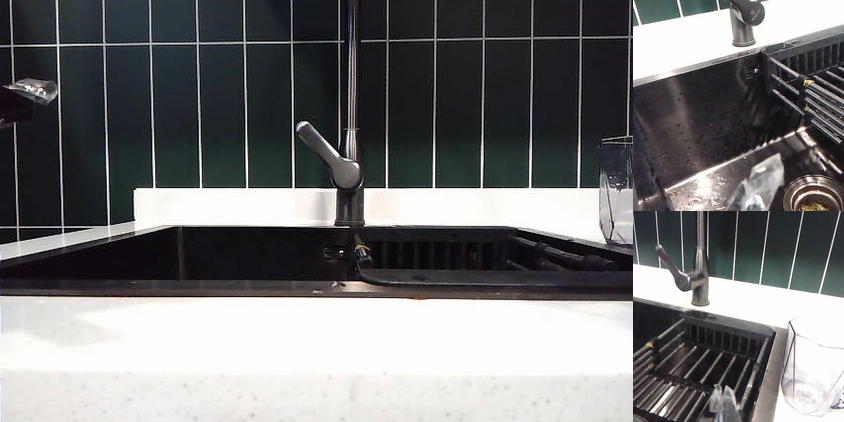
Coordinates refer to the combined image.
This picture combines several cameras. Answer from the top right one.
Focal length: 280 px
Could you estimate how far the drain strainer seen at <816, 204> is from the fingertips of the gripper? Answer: 0.401 m
